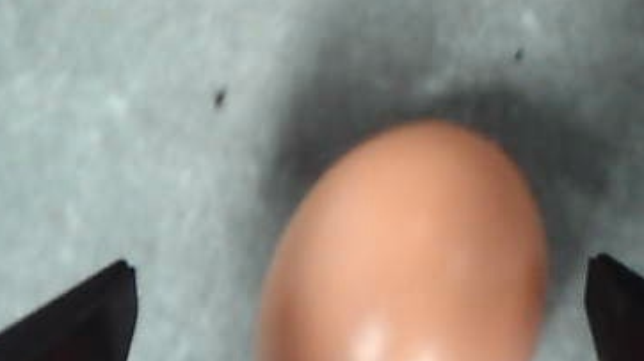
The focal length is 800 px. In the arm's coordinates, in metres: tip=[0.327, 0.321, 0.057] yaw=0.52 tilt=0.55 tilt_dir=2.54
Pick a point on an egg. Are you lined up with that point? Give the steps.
Egg: at (404, 313)
Where the gripper would land: (367, 284)
Gap right in the picture ~ 0.008 m
Gap up in the picture ~ -0.002 m
Picture right, in the arm's axes = (cos(yaw), sin(yaw)) = (cos(0.52), sin(0.52)) = (0.868, 0.497)
Picture up, in the arm's axes = (-sin(yaw), cos(yaw)) = (-0.497, 0.868)
Move = gap right * picture right + gap up * picture up = 0.008 * (0.868, 0.497) + (-0.002) * (-0.497, 0.868) = (0.008, 0.002) m
Goal = tip + move = (0.327, 0.321) + (0.008, 0.002) = (0.335, 0.323) m
Distance to move = sqrt(0.008**2 + 0.002**2) = 0.008 m
Lined up (within 0.02 m)? 0.008 < 0.02, so yes
